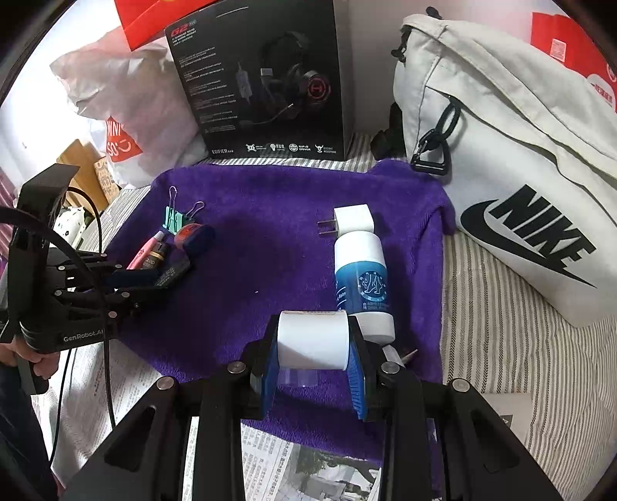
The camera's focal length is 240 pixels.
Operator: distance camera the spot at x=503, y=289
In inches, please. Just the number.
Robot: 6
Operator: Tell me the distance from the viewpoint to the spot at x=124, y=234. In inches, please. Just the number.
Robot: 9
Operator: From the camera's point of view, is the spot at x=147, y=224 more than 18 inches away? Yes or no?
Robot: No
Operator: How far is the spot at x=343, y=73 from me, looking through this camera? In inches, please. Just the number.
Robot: 7
